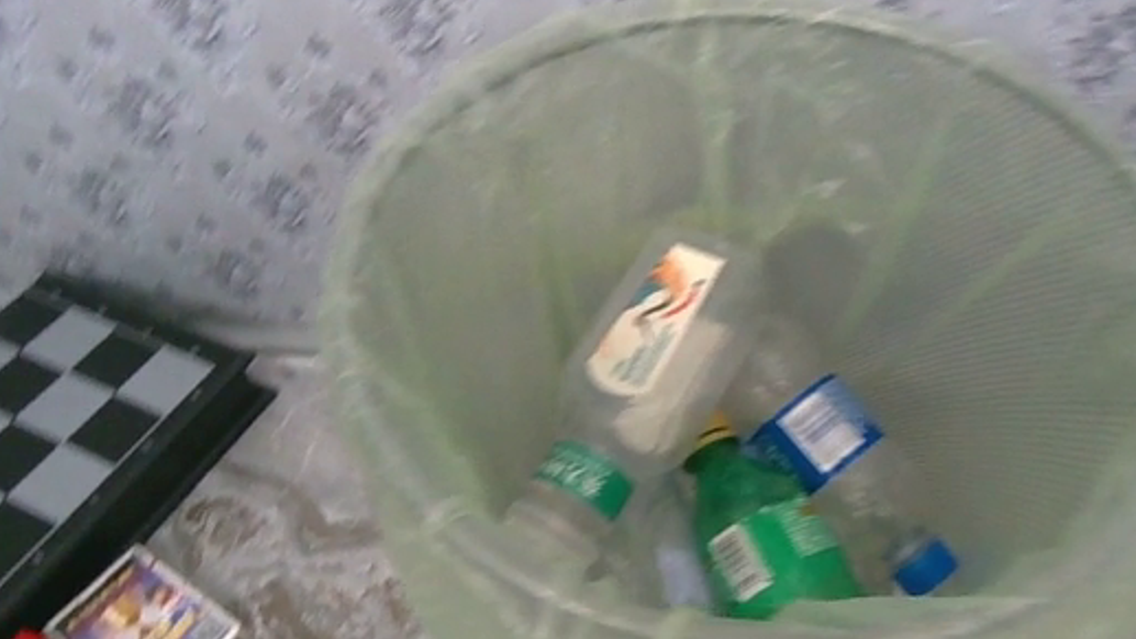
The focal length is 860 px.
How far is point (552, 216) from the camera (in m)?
0.364
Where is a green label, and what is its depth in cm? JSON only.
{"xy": [572, 468], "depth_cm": 35.3}
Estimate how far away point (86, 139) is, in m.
0.502
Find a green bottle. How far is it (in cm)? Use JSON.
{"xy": [772, 556], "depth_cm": 37.4}
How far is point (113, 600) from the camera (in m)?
0.464
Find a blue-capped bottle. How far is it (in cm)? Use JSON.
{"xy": [803, 416], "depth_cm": 41.4}
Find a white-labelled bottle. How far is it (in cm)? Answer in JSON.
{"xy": [651, 370], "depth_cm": 35.6}
